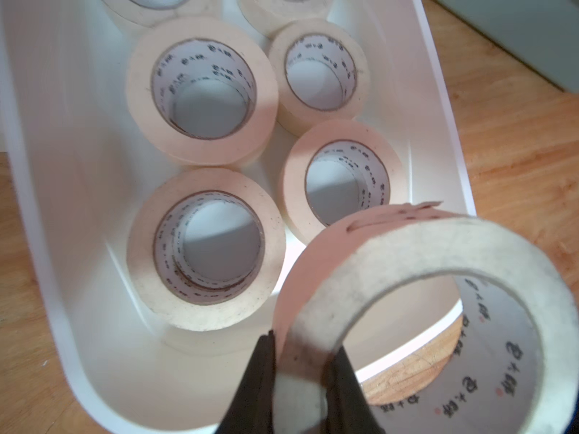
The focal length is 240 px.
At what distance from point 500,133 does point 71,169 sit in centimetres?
50.2

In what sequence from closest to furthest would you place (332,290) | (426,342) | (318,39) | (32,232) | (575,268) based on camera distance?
(332,290) → (32,232) → (426,342) → (318,39) → (575,268)

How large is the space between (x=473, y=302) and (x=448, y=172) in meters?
0.176

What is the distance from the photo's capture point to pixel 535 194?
0.347m

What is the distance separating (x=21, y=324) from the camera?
0.224 m

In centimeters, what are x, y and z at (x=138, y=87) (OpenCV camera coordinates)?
(-11.5, -9.2, 18.6)

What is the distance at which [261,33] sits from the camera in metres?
0.274

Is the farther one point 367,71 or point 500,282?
point 367,71

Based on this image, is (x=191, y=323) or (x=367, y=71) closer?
(x=191, y=323)

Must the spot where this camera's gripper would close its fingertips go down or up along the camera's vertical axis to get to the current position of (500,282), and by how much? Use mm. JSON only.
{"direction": "up", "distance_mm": 30}

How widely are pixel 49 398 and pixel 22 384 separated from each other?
0.024 metres

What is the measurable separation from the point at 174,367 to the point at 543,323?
0.236 metres

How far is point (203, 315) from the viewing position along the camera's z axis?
0.593 ft

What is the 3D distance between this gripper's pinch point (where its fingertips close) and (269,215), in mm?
111

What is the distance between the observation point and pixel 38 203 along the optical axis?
0.508ft

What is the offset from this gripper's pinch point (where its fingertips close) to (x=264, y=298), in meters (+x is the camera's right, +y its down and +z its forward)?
(-0.022, 0.010, 0.092)

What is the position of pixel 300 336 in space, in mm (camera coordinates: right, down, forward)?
(3, 31, 67)

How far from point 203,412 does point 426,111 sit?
0.313m

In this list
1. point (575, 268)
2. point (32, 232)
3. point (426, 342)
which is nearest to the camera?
point (32, 232)

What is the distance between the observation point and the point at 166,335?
9.08 inches

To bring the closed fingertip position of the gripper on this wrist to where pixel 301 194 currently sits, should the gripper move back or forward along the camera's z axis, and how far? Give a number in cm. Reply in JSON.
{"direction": "forward", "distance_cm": 10.5}

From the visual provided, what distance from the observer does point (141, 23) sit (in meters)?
0.222

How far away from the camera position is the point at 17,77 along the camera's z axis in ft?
0.522

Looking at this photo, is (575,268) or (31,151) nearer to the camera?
(31,151)

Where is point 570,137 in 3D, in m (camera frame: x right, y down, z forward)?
(0.449, -0.118, 0.369)

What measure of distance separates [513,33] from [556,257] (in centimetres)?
30.2

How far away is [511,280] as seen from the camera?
71 millimetres
